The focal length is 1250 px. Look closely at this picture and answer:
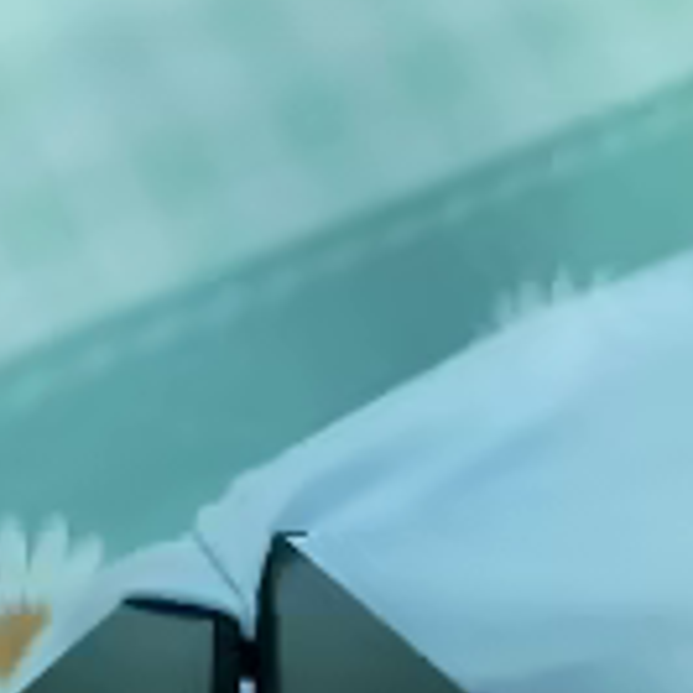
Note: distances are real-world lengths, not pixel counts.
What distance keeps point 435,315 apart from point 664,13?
25.5 centimetres

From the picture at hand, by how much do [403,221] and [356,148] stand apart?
0.049 metres

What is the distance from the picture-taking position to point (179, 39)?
0.683 metres

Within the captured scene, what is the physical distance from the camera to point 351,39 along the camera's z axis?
711 millimetres

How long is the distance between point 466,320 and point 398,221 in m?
0.065

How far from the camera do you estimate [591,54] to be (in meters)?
0.747

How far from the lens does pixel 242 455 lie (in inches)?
24.15

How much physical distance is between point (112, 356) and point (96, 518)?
0.267 ft

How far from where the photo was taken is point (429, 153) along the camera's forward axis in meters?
0.697

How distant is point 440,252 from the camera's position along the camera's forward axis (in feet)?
2.224

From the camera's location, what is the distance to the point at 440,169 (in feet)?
2.282

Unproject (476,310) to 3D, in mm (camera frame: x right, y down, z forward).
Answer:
(69, -19, 670)

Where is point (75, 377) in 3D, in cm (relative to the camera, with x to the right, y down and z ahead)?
(-13.2, 1.5, 60.4)

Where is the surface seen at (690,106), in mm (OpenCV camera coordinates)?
(201, -140, 752)

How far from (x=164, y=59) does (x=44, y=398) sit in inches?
7.99

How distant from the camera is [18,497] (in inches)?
22.74

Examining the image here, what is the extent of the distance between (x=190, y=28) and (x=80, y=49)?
6.2cm

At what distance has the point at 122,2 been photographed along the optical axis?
0.682 m
